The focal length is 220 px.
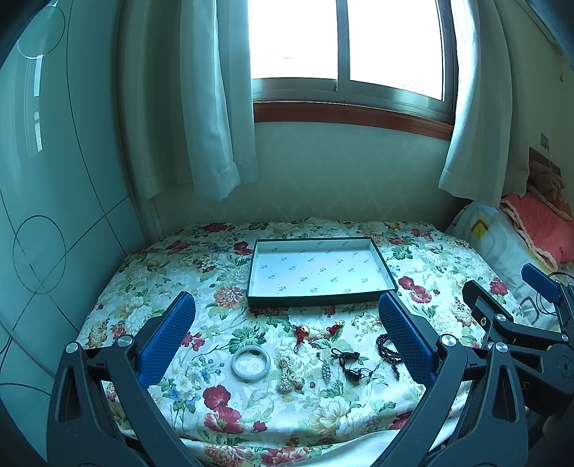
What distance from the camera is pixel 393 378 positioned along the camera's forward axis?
0.287m

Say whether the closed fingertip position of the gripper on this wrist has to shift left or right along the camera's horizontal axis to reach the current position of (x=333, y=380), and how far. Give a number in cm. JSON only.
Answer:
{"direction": "right", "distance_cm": 7.9}

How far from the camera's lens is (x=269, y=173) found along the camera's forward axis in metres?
0.755

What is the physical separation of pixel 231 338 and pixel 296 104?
0.678m

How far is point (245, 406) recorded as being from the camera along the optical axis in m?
0.263

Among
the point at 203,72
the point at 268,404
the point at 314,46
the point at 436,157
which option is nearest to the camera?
the point at 268,404

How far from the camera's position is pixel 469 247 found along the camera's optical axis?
582 mm

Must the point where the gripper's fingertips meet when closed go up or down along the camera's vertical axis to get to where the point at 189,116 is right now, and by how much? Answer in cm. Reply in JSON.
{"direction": "up", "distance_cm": 32.3}

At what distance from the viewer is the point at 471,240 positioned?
2.143 ft

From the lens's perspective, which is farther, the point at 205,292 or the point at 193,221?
the point at 193,221

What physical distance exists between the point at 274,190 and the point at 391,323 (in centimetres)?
72.3

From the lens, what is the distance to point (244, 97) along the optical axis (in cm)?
54.4

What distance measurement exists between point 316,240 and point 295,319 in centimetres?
24.9

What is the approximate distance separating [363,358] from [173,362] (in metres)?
0.349

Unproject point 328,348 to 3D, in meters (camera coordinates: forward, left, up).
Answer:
(0.359, -0.077, -0.212)

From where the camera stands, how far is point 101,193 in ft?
1.724

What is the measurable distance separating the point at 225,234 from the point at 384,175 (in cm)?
62.1

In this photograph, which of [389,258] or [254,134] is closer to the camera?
[389,258]

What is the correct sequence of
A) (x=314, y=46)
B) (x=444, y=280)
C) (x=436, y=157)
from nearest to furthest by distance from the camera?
(x=444, y=280), (x=314, y=46), (x=436, y=157)

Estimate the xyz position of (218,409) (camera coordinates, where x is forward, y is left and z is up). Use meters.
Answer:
(0.252, 0.107, -0.280)

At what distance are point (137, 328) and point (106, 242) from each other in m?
0.376

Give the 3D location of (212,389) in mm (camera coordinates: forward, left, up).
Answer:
(284, 123, -261)

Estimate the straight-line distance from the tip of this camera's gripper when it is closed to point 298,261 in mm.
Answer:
445

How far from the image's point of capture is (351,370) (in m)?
0.305

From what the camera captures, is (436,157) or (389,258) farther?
(436,157)

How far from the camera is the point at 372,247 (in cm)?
58.5

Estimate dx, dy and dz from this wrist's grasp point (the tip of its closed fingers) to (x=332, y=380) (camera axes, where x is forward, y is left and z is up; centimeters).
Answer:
(17.2, -7.6, -21.2)
